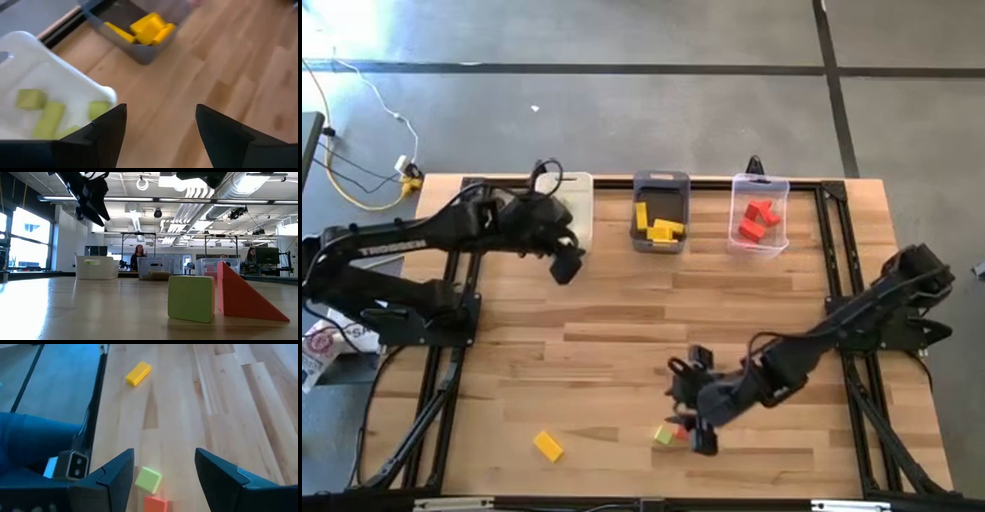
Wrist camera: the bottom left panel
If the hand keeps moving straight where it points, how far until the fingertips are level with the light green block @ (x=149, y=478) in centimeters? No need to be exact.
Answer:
9
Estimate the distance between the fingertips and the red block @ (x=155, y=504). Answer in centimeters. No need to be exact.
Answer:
13
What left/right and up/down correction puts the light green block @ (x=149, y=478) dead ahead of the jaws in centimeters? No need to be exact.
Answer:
1 left, then 9 down
